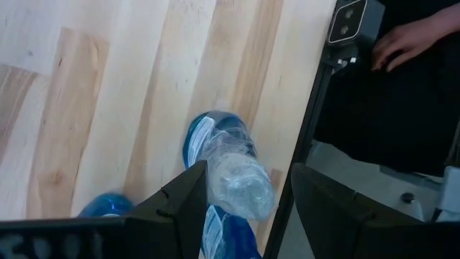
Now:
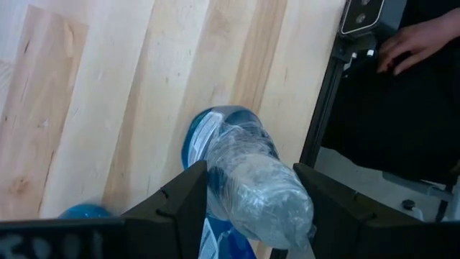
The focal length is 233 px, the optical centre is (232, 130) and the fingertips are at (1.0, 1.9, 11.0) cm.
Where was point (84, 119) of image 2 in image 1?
[107, 121]
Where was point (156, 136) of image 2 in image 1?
[168, 134]
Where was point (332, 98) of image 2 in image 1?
[322, 98]
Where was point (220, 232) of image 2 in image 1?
[223, 214]
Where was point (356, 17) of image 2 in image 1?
[341, 28]
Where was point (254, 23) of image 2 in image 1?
[251, 34]
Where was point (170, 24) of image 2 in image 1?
[179, 38]
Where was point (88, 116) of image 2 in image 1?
[111, 119]
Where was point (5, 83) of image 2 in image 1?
[43, 92]
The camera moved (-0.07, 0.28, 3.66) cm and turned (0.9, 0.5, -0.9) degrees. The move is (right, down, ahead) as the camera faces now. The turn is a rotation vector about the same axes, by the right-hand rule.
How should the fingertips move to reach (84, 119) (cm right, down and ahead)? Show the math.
Same point in image 1: (107, 121)
Lens distortion: small
Without the rotation = (107, 121) rotated by (-0.9, -0.5, 0.9) degrees = (105, 123)
Disparity in x = 105 − 84 = 21 px
Pixels from centre = 105 − 232 = -127 px
Depth = (focal length × move right − pixels from centre × move ahead) ÷ disparity = (233 × (-0.07) − (-127) × 3.66) ÷ 21 = (-16.31 − (-464.82)) ÷ 21 = 448.51 ÷ 21 = 21.4 cm
Right of the camera = (x − centre x) × depth ÷ focal length = (84 − 232) × 21.4 ÷ 233 = -13.6 cm
Down from the camera = (y − centre y) × depth ÷ focal length = (119 − 130) × 21.4 ÷ 233 = -1.0 cm
Offset = (right, down, depth) − fingertips = (-13.6, -1.0, 21.4) − (1.0, 1.9, 11.0) = (-14.6, -2.9, 10.4) cm
Between the fingers? no
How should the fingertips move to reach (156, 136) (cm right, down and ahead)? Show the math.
Same point in image 1: (168, 134)
Lens distortion: small
Without the rotation = (168, 134) rotated by (-0.9, -0.5, 0.9) degrees = (166, 137)
Disparity in x = 166 − 156 = 10 px
Pixels from centre = 166 − 232 = -66 px
Depth = (focal length × move right − pixels from centre × move ahead) ÷ disparity = (233 × (-0.07) − (-66) × 3.66) ÷ 10 = (-16.31 − (-241.56)) ÷ 10 = 225.25 ÷ 10 = 22.5 cm
Right of the camera = (x − centre x) × depth ÷ focal length = (156 − 232) × 22.5 ÷ 233 = -7.3 cm
Down from the camera = (y − centre y) × depth ÷ focal length = (136 − 130) × 22.5 ÷ 233 = 0.6 cm
Offset = (right, down, depth) − fingertips = (-7.3, 0.6, 22.5) − (1.0, 1.9, 11.0) = (-8.3, -1.3, 11.5) cm
Between the fingers? no
